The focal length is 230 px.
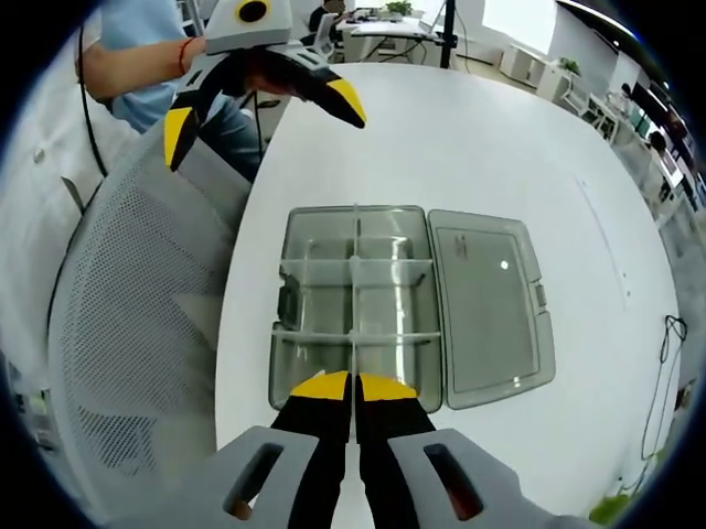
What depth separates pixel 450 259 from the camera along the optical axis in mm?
186

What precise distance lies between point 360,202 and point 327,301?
0.116 metres

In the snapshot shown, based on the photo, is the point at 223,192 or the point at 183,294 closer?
the point at 183,294

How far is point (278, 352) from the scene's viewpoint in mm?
152

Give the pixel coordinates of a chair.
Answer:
[131, 308]

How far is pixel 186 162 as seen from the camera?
0.195 meters

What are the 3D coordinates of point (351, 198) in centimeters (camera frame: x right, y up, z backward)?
(-0.3, 7.9, -25.3)

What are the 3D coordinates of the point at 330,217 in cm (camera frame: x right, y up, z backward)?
(-2.1, 4.5, -19.8)

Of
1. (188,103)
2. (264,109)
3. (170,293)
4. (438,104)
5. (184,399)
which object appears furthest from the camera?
(264,109)

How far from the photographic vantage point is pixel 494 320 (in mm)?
166

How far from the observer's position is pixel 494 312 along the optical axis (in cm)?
16.9

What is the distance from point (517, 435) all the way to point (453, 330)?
142mm

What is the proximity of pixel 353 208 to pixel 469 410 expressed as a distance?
20.3 cm

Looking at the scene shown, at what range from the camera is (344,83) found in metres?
0.142

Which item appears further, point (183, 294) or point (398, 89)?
point (398, 89)

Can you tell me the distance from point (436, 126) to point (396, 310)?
0.312 metres

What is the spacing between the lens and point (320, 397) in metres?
0.080

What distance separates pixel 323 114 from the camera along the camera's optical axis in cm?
34.2
